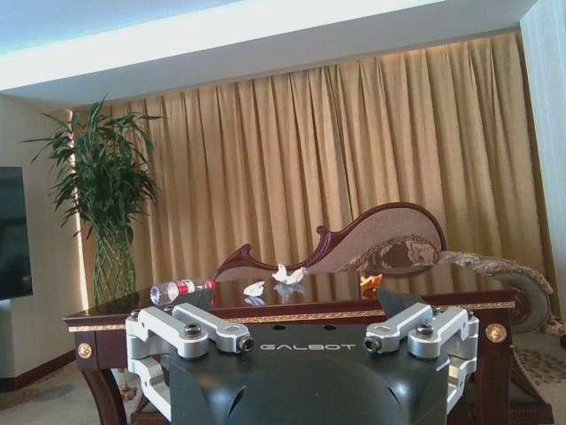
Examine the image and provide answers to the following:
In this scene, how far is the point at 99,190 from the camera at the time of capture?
2.503 metres

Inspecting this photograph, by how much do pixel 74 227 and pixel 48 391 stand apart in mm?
1470

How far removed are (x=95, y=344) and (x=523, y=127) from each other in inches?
128.72

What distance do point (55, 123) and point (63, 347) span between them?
6.733ft

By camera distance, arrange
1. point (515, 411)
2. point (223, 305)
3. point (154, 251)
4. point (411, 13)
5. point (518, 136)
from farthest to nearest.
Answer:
point (154, 251) > point (518, 136) > point (411, 13) > point (515, 411) > point (223, 305)

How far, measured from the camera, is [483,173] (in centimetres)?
281.1

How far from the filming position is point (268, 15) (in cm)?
228.3

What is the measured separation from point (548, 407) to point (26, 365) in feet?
10.981

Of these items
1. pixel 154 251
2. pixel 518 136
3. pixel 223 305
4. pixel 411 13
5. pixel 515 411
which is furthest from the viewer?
pixel 154 251

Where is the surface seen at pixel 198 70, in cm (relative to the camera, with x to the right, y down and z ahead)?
(-65.3, -115.4, 275.8)

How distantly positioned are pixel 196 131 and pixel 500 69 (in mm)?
2674

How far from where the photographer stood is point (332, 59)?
2915 mm

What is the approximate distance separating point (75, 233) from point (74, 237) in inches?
1.87

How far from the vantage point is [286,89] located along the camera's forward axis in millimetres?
3113

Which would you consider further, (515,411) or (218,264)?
(218,264)

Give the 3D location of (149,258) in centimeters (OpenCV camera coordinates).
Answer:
(-124.9, 41.6, 328.7)

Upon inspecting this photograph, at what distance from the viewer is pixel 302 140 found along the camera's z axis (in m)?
3.059

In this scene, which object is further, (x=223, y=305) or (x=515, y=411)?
(x=515, y=411)

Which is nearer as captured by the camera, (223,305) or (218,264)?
(223,305)

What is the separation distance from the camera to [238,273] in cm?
251.5

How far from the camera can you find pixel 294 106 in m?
3.091

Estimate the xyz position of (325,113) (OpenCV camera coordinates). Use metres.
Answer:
(0.399, -0.877, 3.009)

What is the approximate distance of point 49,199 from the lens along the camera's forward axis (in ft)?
10.122
